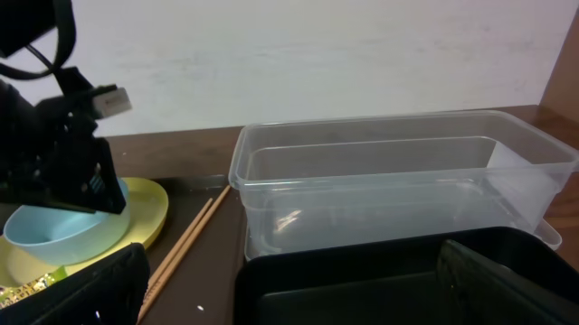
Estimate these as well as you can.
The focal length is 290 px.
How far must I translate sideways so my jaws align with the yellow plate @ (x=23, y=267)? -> I'd say 0.283m to the left.
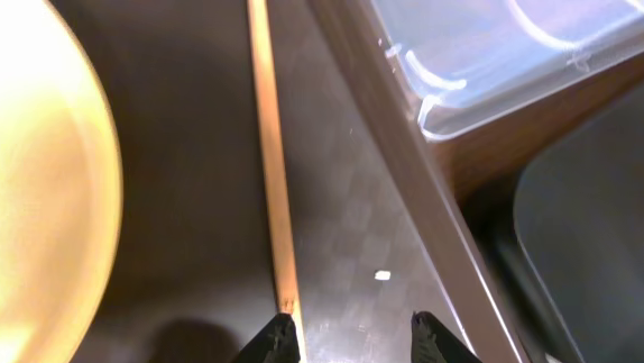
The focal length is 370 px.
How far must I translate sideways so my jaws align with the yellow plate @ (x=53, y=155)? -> I'd say 0.093m to the left.
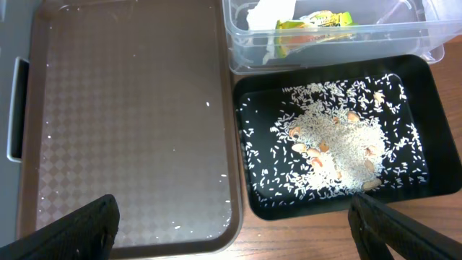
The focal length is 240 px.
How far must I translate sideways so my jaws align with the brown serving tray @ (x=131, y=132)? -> I'd say 0.145m to the left.
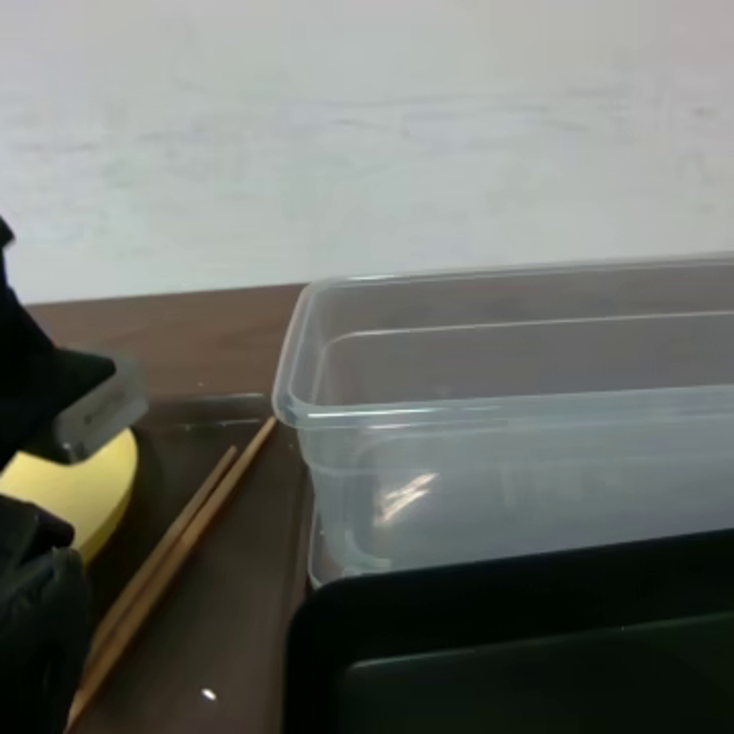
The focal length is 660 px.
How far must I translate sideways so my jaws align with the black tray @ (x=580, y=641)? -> I'd say 0.070m to the right.
